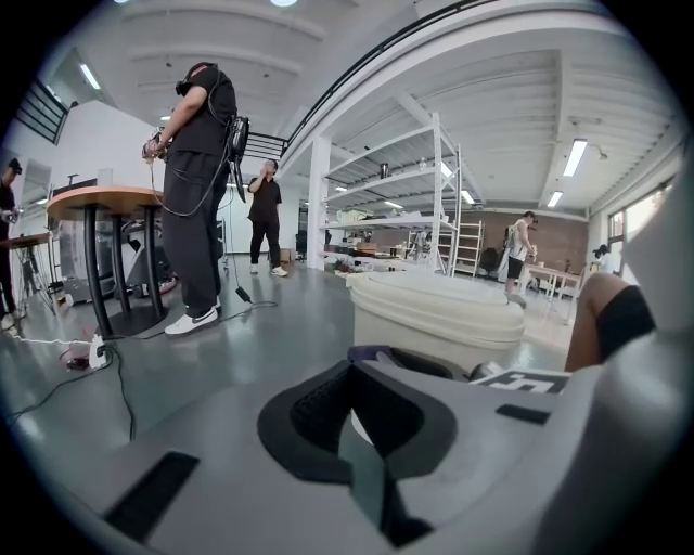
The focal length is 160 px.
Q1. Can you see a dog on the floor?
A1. No, there is no dog in view on the floor.

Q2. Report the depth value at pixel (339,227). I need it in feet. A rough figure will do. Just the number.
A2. 7

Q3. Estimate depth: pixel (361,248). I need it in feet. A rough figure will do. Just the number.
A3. 8

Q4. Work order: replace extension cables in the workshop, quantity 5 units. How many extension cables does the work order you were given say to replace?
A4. 5 units

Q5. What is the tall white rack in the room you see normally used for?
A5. It is normally used for storing items on its shelves.

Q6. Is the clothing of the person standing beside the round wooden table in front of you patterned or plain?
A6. Plain, solid dark

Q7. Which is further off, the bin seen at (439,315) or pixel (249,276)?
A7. pixel (249,276)

